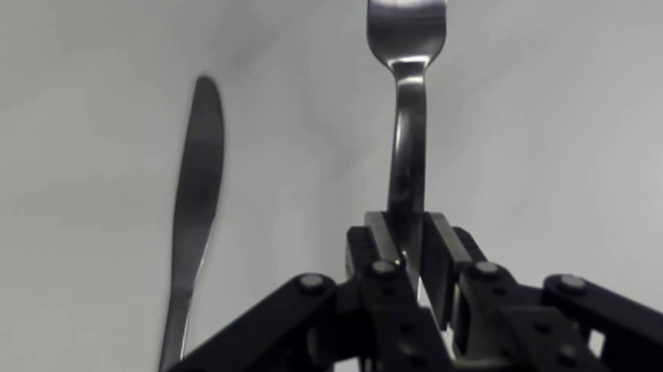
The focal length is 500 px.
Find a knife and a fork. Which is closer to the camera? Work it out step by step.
Knife: at (198, 193), depth ≈ 20.8 cm
Fork: at (408, 33), depth ≈ 16.4 cm
Depths: 16.4 < 20.8
Answer: fork
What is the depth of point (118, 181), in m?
0.207
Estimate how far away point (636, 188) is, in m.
0.215
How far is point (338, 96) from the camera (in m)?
0.204
